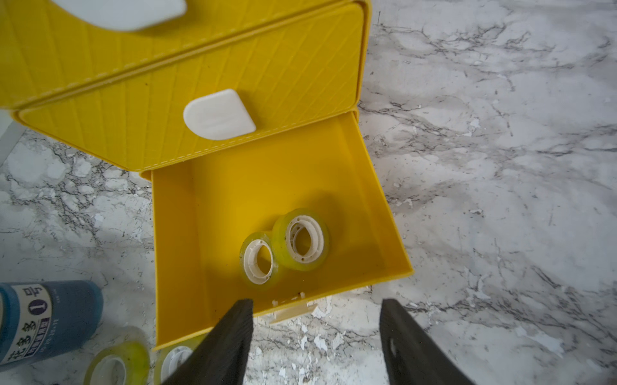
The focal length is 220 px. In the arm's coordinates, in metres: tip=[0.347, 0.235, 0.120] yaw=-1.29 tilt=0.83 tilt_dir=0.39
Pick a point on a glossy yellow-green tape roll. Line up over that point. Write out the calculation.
Glossy yellow-green tape roll: pixel (303, 218)
Where the gripper would land: (320, 302)
Offset right in the image: about -0.016 m
Offset up in the image: about 0.058 m
Image right, in the arm's axes = (cos(yaw), sin(yaw)) = (cos(-1.29), sin(-1.29)) = (0.277, -0.961)
Image up, in the arm's axes = (-sin(yaw), cos(yaw)) = (0.961, 0.277)
Move = offset right * image right + offset up * image up = -0.016 * (0.277, -0.961) + 0.058 * (0.961, 0.277) = (0.051, 0.031) m
Goal = tip + move = (0.347, 0.235) + (0.051, 0.031) = (0.398, 0.266) m
Distance to move = sqrt(0.051^2 + 0.031^2) = 0.060 m
Already lined up (within 0.02 m)? 0.060 >= 0.02, so no
